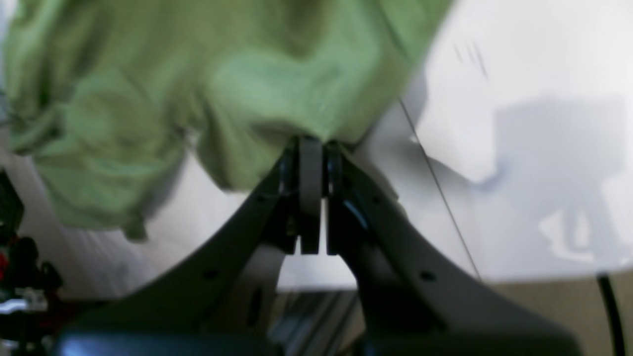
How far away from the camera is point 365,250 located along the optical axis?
0.078m

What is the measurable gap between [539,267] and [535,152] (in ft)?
0.202

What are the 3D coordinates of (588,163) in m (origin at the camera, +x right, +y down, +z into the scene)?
(0.112, -0.006, 0.110)

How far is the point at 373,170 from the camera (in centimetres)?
14.9

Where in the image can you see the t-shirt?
(247,89)

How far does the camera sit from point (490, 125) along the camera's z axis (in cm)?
12.0

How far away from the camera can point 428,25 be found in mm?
114

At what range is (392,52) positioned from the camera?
0.114 metres

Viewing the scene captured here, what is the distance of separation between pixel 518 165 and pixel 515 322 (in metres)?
0.099

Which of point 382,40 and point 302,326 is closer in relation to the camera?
point 382,40

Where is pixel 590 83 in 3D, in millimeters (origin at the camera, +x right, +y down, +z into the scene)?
(102, -35, 99)

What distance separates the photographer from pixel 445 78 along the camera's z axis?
12.1cm

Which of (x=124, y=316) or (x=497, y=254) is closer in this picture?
(x=124, y=316)

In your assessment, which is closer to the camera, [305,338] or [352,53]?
[352,53]

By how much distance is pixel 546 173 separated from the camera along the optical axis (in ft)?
0.387

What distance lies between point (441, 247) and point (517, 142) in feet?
0.226

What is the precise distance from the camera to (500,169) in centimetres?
12.6

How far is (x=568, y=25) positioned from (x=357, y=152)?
95 mm
